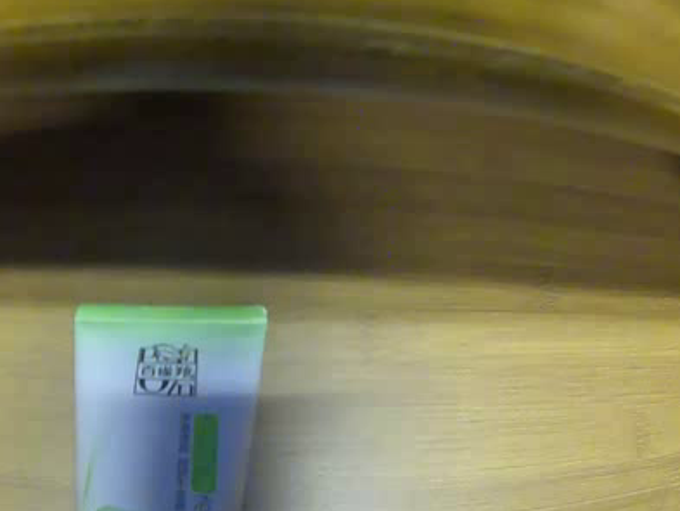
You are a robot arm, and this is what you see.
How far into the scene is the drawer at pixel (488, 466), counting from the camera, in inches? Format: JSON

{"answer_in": 7.0}

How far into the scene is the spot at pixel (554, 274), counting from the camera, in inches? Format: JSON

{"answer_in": 8.7}

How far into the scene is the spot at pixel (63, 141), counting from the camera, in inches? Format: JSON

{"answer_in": 8.0}

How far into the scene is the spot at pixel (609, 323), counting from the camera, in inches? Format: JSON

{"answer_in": 8.6}

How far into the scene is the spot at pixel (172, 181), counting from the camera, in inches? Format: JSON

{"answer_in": 8.0}

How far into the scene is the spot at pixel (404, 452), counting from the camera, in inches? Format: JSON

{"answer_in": 6.8}

